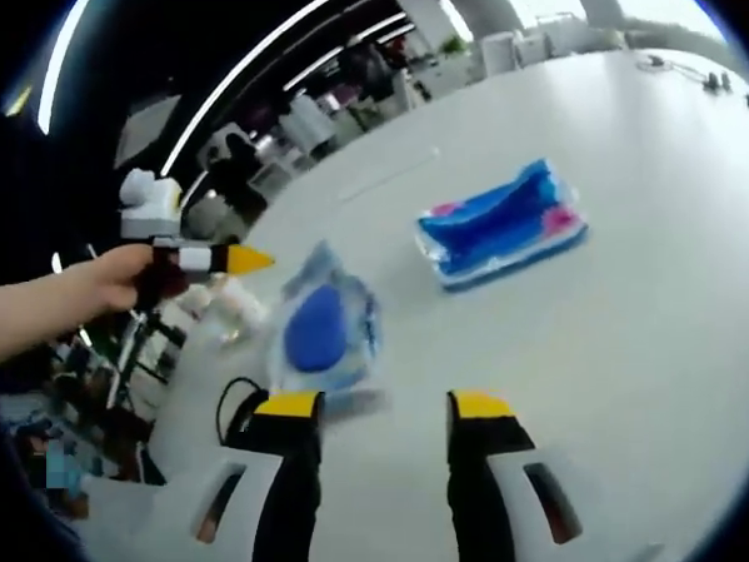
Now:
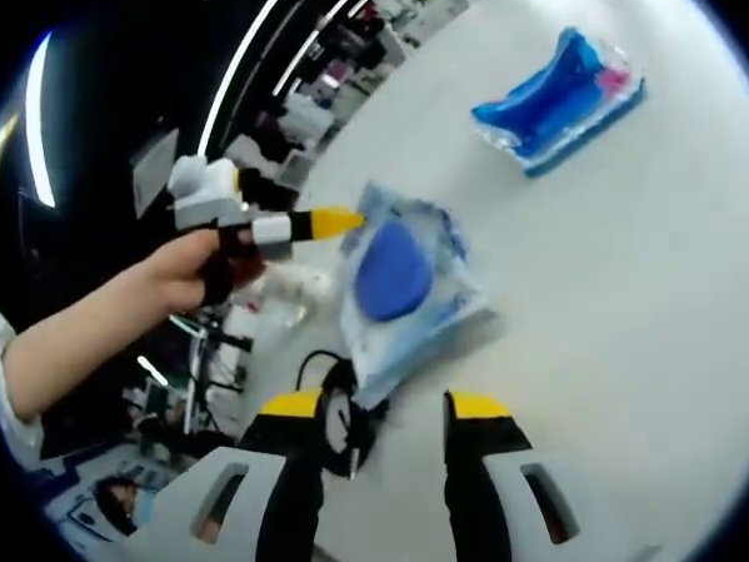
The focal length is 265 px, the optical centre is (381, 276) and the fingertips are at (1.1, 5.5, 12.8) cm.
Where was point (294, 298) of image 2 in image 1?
[233, 320]
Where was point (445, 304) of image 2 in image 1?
[348, 375]
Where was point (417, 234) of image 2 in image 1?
[344, 306]
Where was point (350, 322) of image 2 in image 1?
[274, 360]
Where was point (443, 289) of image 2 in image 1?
[349, 362]
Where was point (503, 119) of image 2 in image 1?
[441, 234]
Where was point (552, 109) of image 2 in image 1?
[491, 233]
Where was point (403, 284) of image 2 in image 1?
[322, 344]
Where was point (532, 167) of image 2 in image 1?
[450, 283]
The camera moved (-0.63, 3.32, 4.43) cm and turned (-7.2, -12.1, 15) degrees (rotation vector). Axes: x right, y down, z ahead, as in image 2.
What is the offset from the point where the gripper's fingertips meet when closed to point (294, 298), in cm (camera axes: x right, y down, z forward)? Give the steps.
Same point in image 1: (233, 320)
Lens distortion: too large to triangulate
Depth ~ 33.0 cm
Right of the camera ~ -11.3 cm
Down from the camera ~ 2.9 cm
Offset = (right, down, depth) - fingertips = (-11.3, 2.9, 33.0) - (1.1, 5.5, 12.8) = (-12.4, -2.6, 20.2) cm
Is that point where the fingertips would close? no
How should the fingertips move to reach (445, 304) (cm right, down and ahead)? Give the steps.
Same point in image 1: (348, 375)
Lens distortion: too large to triangulate
Depth ~ 15.6 cm
Right of the camera = (x - centre x) * depth / focal length = (445 - 381) * 15.6 / 265 = 3.8 cm
Down from the camera = (y - centre y) * depth / focal length = (304 - 276) * 15.6 / 265 = 1.6 cm
Offset = (right, down, depth) - fingertips = (3.8, 1.6, 15.6) - (1.1, 5.5, 12.8) = (2.7, -3.9, 2.8) cm
Is that point where the fingertips would close? no
